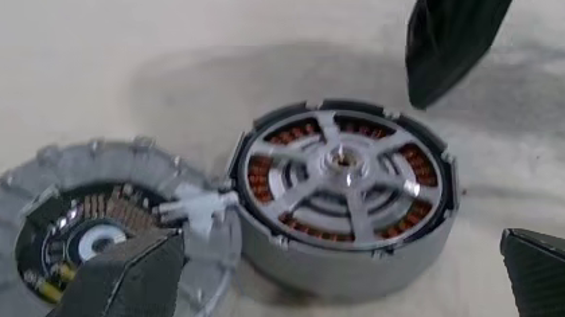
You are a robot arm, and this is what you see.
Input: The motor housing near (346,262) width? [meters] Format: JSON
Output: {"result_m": 0.08}
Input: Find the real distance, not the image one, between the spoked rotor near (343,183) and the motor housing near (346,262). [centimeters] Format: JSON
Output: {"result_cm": 3}
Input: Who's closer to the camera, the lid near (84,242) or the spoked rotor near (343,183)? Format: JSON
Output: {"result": "lid"}
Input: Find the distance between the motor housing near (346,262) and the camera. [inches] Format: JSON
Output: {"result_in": 7}
